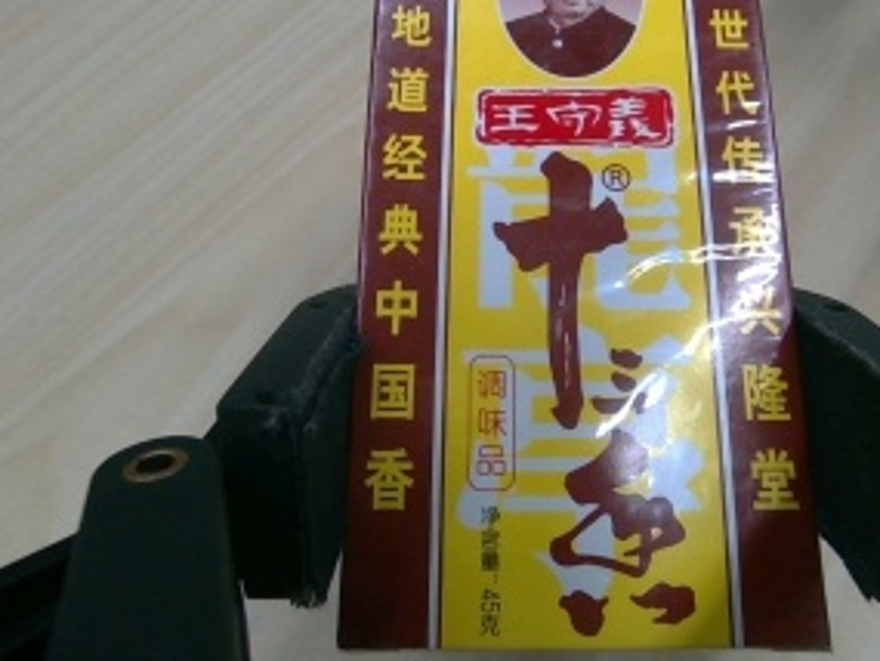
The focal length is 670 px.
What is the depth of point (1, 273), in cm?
19.9
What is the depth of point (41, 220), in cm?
20.8
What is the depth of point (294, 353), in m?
0.072
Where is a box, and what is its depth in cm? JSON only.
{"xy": [585, 514], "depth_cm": 7.3}
